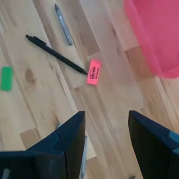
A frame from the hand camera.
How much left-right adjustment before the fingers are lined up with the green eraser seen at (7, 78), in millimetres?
187 to the left
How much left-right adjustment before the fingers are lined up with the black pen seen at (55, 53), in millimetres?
86 to the left
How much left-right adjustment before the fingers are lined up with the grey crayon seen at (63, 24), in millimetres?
70 to the left
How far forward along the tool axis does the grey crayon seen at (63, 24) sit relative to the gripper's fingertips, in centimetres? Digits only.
24.9
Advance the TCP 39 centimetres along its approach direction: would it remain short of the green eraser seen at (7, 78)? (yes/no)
no
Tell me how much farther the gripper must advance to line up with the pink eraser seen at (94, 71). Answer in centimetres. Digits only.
21.6
